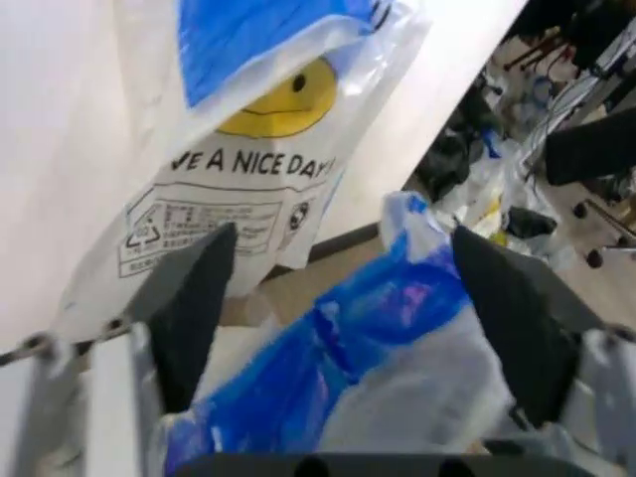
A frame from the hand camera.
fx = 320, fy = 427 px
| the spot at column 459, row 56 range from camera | 54 cm |
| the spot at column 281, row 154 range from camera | 37 cm |
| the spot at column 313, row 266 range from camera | 76 cm |
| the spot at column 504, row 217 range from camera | 97 cm |
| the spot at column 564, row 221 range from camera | 160 cm |
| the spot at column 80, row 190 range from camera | 30 cm |
